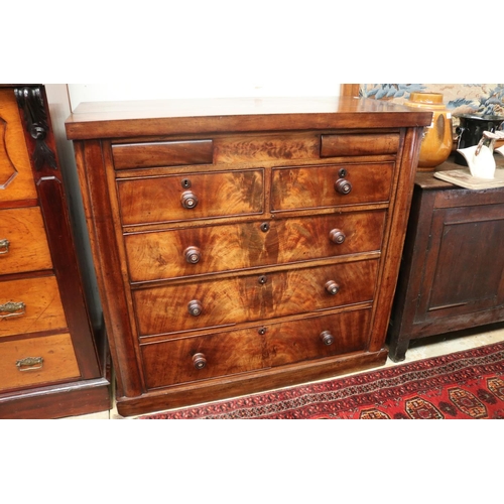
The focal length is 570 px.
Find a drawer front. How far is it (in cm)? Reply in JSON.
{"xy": [251, 245], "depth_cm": 207.2}
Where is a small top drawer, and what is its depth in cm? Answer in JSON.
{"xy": [191, 197], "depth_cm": 190.7}
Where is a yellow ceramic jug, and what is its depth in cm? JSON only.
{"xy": [434, 131], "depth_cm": 231.1}
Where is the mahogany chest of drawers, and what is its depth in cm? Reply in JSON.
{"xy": [244, 240], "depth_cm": 205.7}
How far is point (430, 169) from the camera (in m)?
2.40
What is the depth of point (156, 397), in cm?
222.2
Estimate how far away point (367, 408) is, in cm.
230.0
